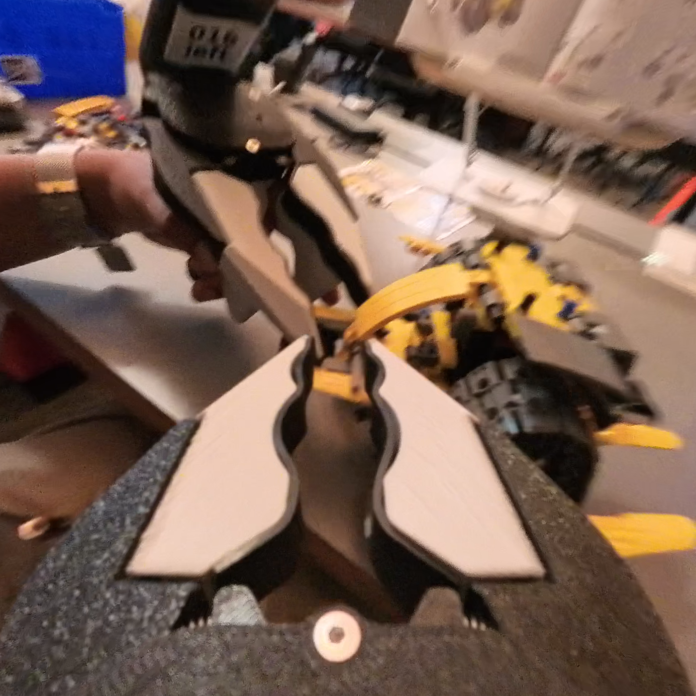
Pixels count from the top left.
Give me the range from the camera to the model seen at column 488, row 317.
about 16.6cm
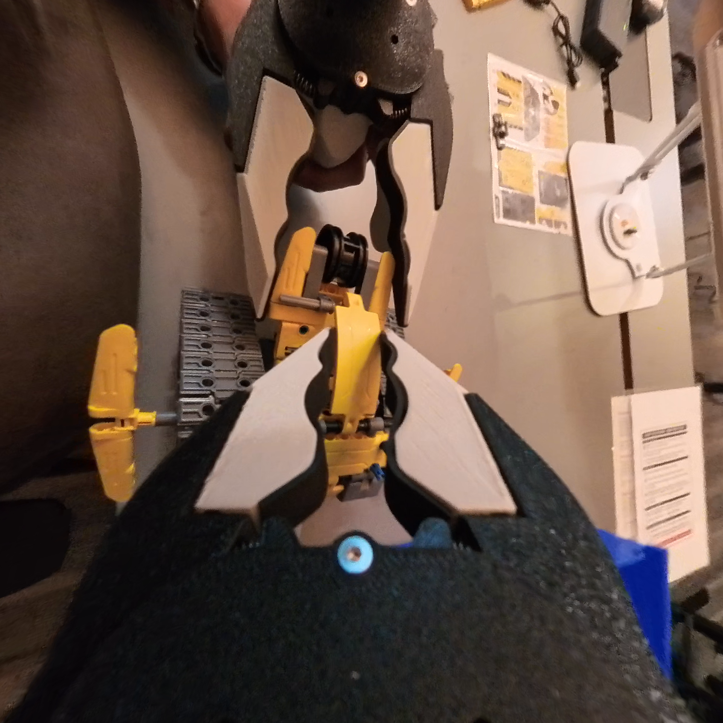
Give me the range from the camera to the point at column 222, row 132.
about 24.4cm
